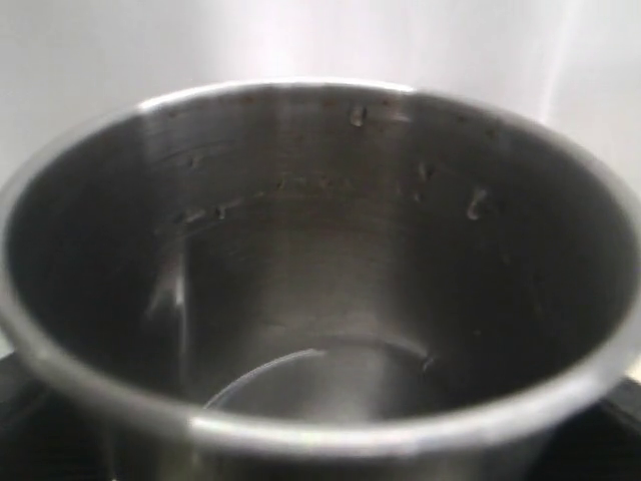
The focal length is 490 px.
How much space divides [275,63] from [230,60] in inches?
0.74

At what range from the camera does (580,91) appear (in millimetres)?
266

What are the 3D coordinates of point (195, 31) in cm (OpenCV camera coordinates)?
(-4.6, -7.1, 18.8)

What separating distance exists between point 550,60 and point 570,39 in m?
0.013

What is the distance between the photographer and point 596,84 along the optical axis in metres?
0.266

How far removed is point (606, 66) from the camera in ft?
0.860

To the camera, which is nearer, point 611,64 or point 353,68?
point 353,68

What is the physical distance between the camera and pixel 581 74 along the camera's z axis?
0.260 m

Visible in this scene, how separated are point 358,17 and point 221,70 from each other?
6.1 centimetres

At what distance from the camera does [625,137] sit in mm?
294

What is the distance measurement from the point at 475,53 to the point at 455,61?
10 mm

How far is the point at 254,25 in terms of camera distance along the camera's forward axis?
0.192m

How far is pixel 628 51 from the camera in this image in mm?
261

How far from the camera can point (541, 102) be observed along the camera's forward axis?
26.2 cm

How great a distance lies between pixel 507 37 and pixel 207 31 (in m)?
0.140

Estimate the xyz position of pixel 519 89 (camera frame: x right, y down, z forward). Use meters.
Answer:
(0.102, -0.065, 0.253)

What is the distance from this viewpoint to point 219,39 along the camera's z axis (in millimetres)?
191

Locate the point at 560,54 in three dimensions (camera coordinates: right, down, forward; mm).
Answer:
(121, -82, 249)

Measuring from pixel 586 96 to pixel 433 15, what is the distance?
110mm
